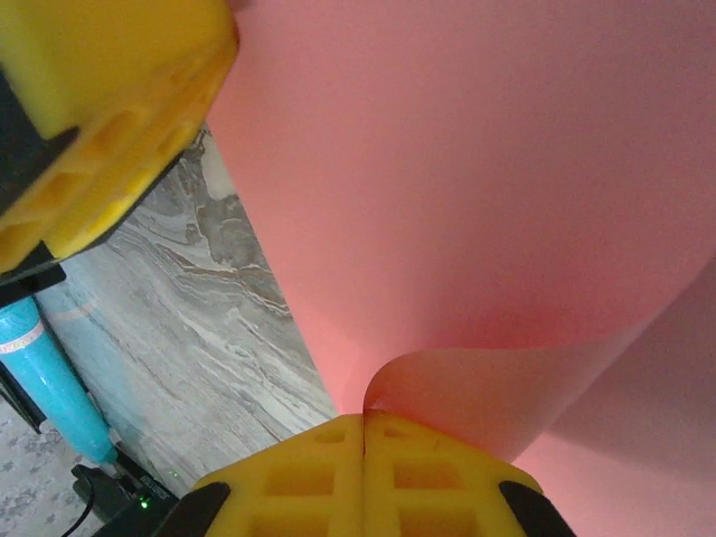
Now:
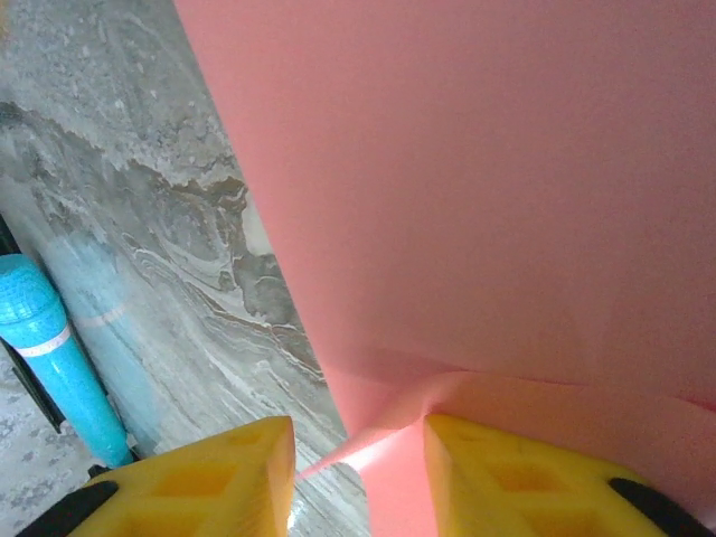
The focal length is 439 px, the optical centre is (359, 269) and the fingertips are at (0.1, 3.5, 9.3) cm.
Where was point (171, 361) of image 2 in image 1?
[147, 334]
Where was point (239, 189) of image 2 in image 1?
[198, 135]
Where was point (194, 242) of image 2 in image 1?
[159, 199]
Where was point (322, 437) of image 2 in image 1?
[293, 375]
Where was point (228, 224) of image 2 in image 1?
[190, 173]
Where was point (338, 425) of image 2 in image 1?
[306, 358]
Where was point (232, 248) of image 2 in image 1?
[195, 198]
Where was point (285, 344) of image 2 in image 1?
[251, 285]
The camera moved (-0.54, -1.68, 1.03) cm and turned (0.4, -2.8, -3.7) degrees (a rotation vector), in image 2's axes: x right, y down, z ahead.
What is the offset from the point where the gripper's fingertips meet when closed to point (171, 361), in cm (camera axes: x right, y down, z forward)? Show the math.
In image 1: (147, 334)
Lens distortion: small
Corrected for the turn = (147, 334) rotated by (-0.4, 2.8, 3.7) degrees = (169, 323)
Shift in y = 323 − 361 = -38 px
Pixels from centre = 323 − 269 = 54 px
Depth = (focal length × move down − pixels from centre × move ahead) ÷ shift = (439 × (-1.68) − 54 × 1.03) ÷ (-38) = (-737.52 − 55.62) ÷ (-38) = -793.14 ÷ (-38) = 20.9 cm
Right of the camera = (x − centre x) × depth ÷ focal length = (171 − 359) × 20.9 ÷ 439 = -9.0 cm
Down from the camera = (y − centre y) × depth ÷ focal length = (361 − 269) × 20.9 ÷ 439 = 4.4 cm
Offset = (right, down, depth) − fingertips = (-9.0, 4.4, 20.9) − (0.1, 3.5, 9.3) = (-9.1, 0.9, 11.6) cm
Between the fingers? no
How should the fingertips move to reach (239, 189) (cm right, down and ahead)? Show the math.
In image 1: (198, 135)
Lens distortion: small
Corrected for the turn = (198, 135) rotated by (-0.4, 2.8, 3.7) degrees = (231, 131)
Shift in y = 131 − 189 = -58 px
Pixels from centre = 131 − 269 = -138 px
Depth = (focal length × move down − pixels from centre × move ahead) ÷ shift = (439 × (-1.68) − (-138) × 1.03) ÷ (-58) = (-737.52 − (-142.14)) ÷ (-58) = -595.38 ÷ (-58) = 10.3 cm
Right of the camera = (x − centre x) × depth ÷ focal length = (239 − 359) × 10.3 ÷ 439 = -2.8 cm
Down from the camera = (y − centre y) × depth ÷ focal length = (189 − 269) × 10.3 ÷ 439 = -1.9 cm
Offset = (right, down, depth) − fingertips = (-2.8, -1.9, 10.3) − (0.1, 3.5, 9.3) = (-2.9, -5.4, 1.0) cm
Between the fingers? no
